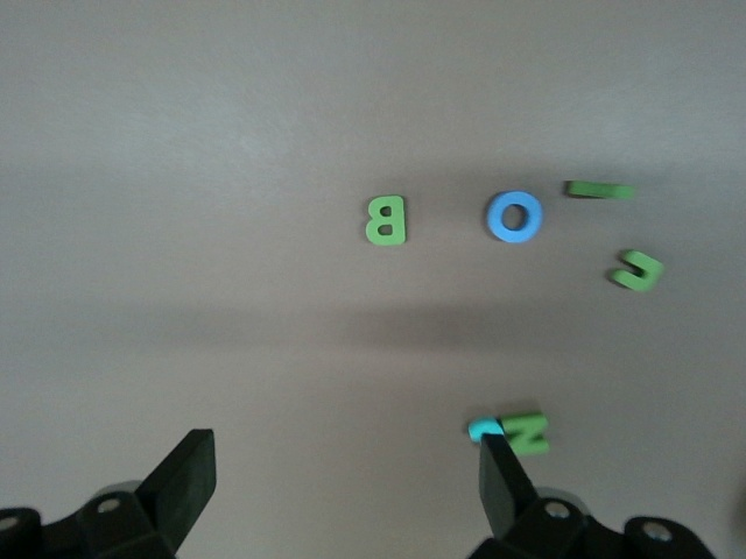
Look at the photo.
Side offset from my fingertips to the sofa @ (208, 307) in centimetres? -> no sofa in this image
